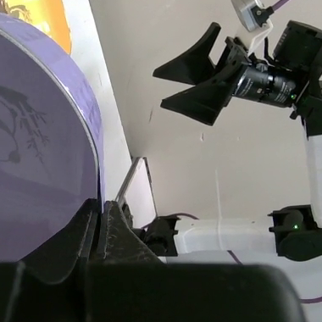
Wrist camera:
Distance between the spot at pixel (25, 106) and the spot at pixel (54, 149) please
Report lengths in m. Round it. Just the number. 0.03
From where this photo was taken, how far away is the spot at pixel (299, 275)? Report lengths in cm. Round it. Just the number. 122
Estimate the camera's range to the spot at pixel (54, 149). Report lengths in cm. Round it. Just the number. 17
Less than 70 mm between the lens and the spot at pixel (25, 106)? no
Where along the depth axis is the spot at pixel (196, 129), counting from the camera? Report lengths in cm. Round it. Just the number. 92
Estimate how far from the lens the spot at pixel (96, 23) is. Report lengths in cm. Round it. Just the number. 81
